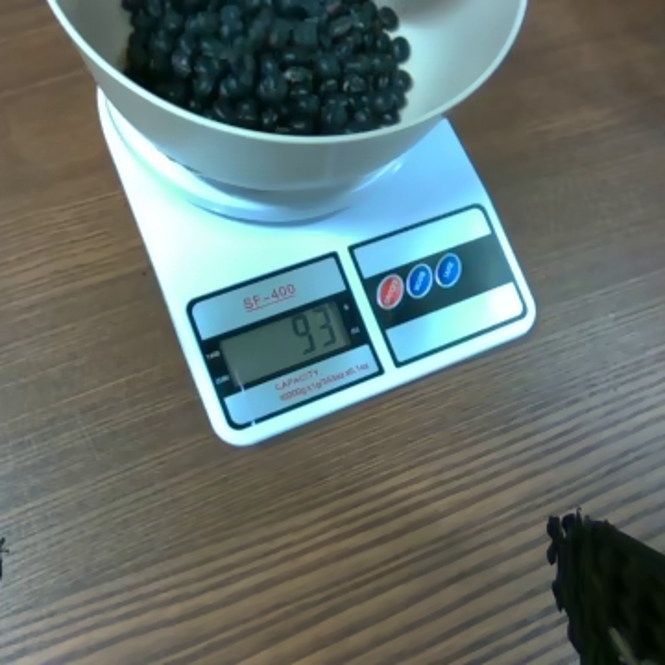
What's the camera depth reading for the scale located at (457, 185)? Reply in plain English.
It's 27.1 cm away.

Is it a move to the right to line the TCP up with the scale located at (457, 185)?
Yes.

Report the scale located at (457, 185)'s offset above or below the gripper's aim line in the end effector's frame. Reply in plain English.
Roughly 1.3 cm up.

